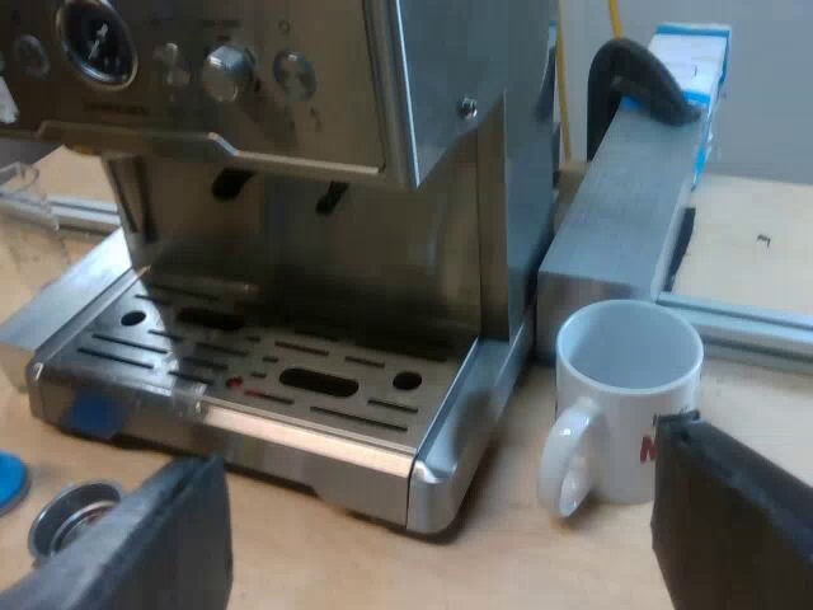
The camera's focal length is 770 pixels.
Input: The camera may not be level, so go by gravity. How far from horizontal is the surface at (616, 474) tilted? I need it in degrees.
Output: 90 deg.
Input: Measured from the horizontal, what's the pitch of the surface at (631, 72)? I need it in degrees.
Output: 87 deg.
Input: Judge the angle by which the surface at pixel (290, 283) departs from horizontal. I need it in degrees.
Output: 86 deg.
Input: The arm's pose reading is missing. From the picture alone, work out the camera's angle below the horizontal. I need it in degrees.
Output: 38 deg.
